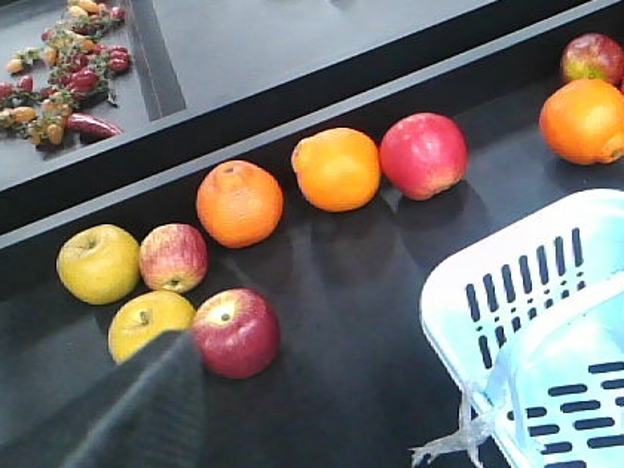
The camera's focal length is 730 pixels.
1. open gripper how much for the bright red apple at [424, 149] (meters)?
around 0.094 meters
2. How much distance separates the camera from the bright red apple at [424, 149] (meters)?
around 0.760 meters
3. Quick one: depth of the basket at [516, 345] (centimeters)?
around 38.9 centimeters
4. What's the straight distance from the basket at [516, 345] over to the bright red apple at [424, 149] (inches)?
around 15.5 inches
